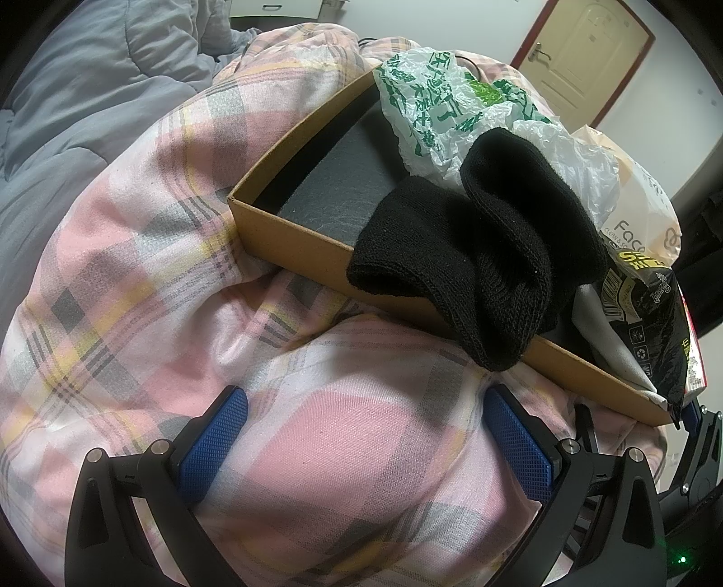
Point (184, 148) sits 9.0 cm from the camera.
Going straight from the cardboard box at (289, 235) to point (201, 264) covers 4.2 cm.
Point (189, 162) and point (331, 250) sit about 8.2 cm from each other.
